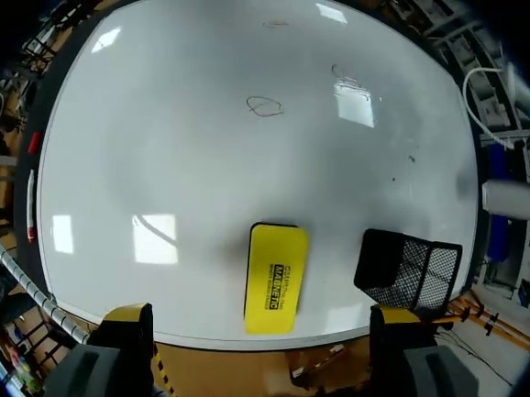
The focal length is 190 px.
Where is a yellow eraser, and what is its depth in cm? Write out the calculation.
Pixel: (278, 249)
Endpoints: (248, 277), (301, 282)
Size in pixels = sqrt((301 - 248)^2 + (282 - 277)^2) = 53 px
Physical size ≈ 4.8 cm
Depth = focal length * physical size / size in pixels = 190 * 4.8 / 53 = 17.2 cm
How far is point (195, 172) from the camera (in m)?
0.173
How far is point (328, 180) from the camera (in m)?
0.188
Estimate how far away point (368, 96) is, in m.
0.181
